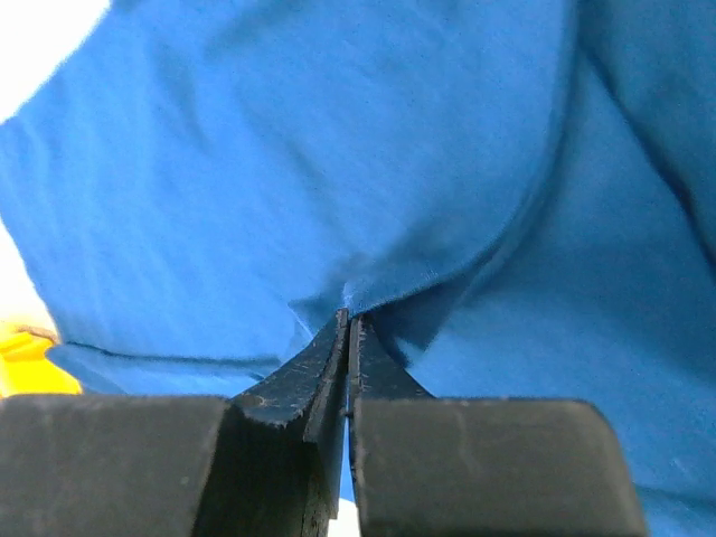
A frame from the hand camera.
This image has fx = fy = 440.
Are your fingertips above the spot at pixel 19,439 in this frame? yes
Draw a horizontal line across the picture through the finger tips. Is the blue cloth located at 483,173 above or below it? above
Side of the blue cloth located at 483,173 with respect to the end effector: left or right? right
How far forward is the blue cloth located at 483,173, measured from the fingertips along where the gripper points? around 0.035 m
